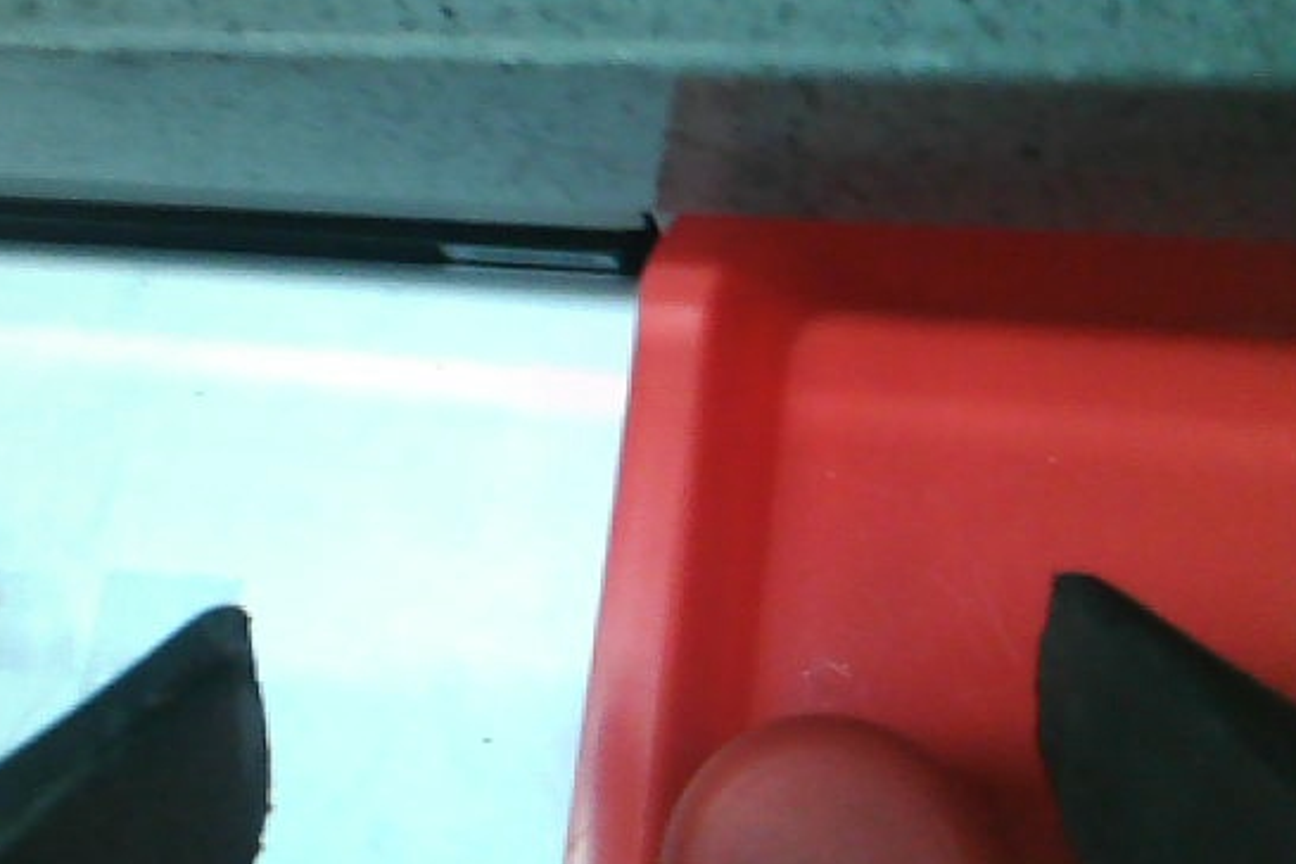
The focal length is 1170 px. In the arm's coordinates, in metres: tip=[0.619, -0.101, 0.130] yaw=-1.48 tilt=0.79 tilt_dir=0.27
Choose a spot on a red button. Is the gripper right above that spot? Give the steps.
Red button: pixel (836, 846)
Going straight down, the gripper lands at: (706, 716)
Error right in the picture ≈ 0.014 m
Error up in the picture ≈ -0.015 m
Picture right, in the arm's axes = (cos(yaw), sin(yaw)) = (cos(-1.48), sin(-1.48)) = (0.091, -0.996)
Picture up, in the arm's axes = (-sin(yaw), cos(yaw)) = (0.996, 0.091)
Move = error right × picture right + error up × picture up = 0.014 × (0.091, -0.996) + (-0.015) × (0.996, 0.091) = (-0.014, -0.015) m
Target = tip + move = (0.619, -0.101) + (-0.014, -0.015) = (0.605, -0.116) m
Length of the move = √((-0.014)² + (-0.015)²) = 0.021 m
Lined up (within 0.02 m)? 0.021 ≥ 0.02, so no
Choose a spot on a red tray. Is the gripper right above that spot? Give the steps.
Red tray: pixel (1002, 414)
Going straight down, the gripper lands at: (706, 716)
Error right in the picture ≈ 0.048 m
Error up in the picture ≈ 0.061 m
Picture right, in the arm's axes = (cos(yaw), sin(yaw)) = (cos(-1.48), sin(-1.48)) = (0.091, -0.996)
Picture up, in the arm's axes = (-sin(yaw), cos(yaw)) = (0.996, 0.091)
Move = error right × picture right + error up × picture up = 0.048 × (0.091, -0.996) + 0.061 × (0.996, 0.091) = (0.065, -0.042) m
Target = tip + move = (0.619, -0.101) + (0.065, -0.042) = (0.684, -0.143) m
Length of the move = √(0.065² + (-0.042)²) = 0.077 m
Lined up (within 0.02 m)? 0.077 ≥ 0.02, so no
